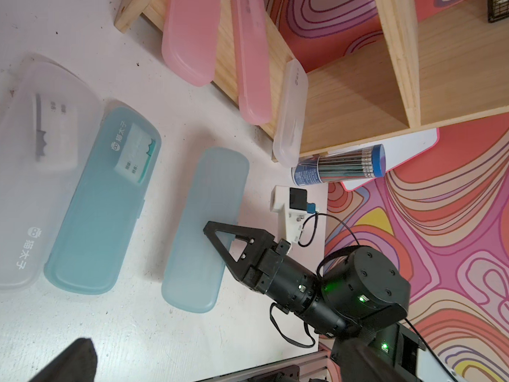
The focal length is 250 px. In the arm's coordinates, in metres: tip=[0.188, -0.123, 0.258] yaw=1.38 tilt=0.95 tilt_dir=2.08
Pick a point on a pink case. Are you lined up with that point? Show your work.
Pink case: pixel (192, 20)
Where the gripper would land if lowered vertically: (59, 281)
Error right in the picture: about 0.112 m
Error up in the picture: about 0.297 m
Picture right, in the arm's axes = (cos(yaw), sin(yaw)) = (cos(1.38), sin(1.38)) = (0.190, 0.982)
Picture up, in the arm's axes = (-sin(yaw), cos(yaw)) = (-0.982, 0.190)
Move = error right * picture right + error up * picture up = 0.112 * (0.190, 0.982) + 0.297 * (-0.982, 0.190) = (-0.270, 0.166) m
Goal = tip + move = (0.188, -0.123) + (-0.270, 0.166) = (-0.082, 0.043) m
Length of the move = sqrt((-0.270)^2 + 0.166^2) = 0.317 m
Lined up (within 0.02 m)? 0.317 >= 0.02, so no
